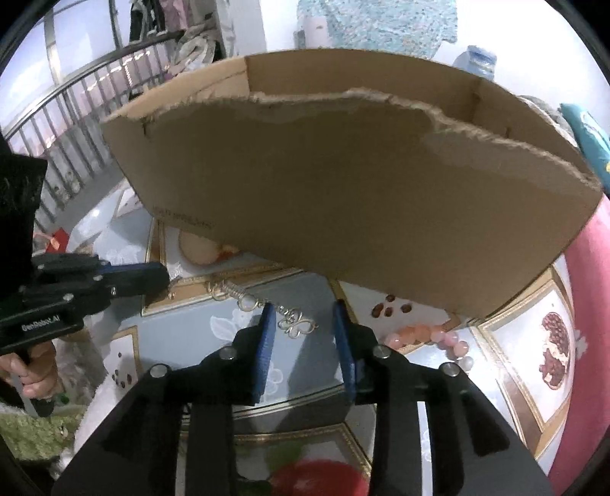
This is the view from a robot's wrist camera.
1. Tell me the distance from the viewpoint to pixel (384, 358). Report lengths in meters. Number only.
0.07
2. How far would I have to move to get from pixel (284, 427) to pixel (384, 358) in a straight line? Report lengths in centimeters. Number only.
7
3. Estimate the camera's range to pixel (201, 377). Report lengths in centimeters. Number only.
7
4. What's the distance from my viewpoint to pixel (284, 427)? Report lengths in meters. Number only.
0.10
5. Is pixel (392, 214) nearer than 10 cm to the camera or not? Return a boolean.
true
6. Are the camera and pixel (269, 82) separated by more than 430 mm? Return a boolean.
false
